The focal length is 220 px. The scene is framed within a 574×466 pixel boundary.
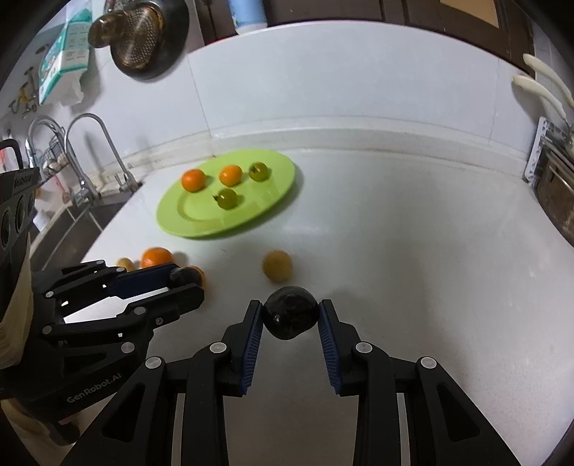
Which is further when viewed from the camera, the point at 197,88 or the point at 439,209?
the point at 197,88

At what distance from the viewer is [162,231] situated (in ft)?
0.92

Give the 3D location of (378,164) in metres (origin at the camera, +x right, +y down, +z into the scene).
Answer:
(0.142, -0.131, 0.318)

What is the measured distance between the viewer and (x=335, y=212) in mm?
252

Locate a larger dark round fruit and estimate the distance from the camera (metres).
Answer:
[291,317], 0.107 metres

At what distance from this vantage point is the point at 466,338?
12.8 cm

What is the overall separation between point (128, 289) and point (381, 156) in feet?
1.28

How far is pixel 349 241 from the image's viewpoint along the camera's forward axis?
219mm

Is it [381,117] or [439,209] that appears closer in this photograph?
[439,209]

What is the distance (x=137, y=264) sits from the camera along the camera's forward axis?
244 mm

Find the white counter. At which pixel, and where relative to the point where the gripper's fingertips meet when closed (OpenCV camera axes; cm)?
[413,233], offset (13.2, -5.0, 8.4)

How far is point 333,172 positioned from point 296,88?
0.551 ft

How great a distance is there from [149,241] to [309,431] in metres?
0.30

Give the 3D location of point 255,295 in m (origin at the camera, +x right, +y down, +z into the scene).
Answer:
(-0.031, 0.044, 0.193)

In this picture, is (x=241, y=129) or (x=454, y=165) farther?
(x=241, y=129)

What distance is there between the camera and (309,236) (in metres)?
0.23

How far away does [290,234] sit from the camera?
0.781 feet

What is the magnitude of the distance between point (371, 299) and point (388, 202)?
139mm

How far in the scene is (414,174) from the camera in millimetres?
290
